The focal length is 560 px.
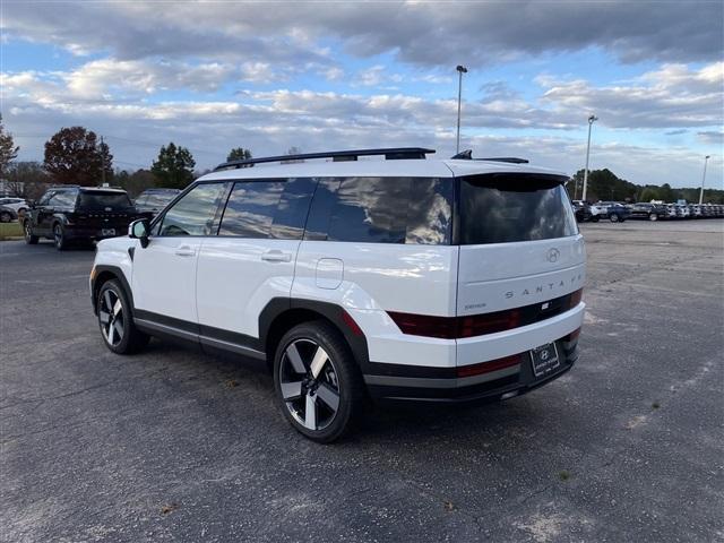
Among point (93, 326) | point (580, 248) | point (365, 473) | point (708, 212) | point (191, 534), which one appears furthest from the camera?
point (708, 212)

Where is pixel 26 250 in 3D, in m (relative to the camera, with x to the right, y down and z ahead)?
(-9.65, -0.60, 16.08)

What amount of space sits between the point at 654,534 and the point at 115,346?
4882 millimetres

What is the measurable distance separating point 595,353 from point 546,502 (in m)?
3.27

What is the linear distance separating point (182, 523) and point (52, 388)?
2533mm

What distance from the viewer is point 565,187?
13.7 feet

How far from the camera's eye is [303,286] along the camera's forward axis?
3.62 m

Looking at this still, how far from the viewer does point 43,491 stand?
10.2 ft

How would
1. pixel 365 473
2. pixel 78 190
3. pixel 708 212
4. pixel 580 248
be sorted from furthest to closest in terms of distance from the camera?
1. pixel 708 212
2. pixel 78 190
3. pixel 580 248
4. pixel 365 473

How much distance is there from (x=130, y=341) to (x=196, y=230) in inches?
62.5

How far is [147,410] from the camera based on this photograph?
13.9 feet

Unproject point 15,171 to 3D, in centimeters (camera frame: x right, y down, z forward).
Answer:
(-3709, -1071, 5981)

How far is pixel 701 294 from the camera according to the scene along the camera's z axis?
973 cm

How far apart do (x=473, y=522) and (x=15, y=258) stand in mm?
14691

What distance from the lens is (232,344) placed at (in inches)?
167

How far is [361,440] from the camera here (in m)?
3.75

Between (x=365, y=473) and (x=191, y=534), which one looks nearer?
(x=191, y=534)

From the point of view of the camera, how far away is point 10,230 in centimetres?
2378

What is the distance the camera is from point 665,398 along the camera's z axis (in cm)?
464

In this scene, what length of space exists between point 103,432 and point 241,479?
1222mm

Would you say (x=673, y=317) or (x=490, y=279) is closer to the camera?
(x=490, y=279)

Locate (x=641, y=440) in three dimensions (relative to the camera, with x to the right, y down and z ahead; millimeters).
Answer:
(1918, 1159, 3830)

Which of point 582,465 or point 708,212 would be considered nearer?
point 582,465
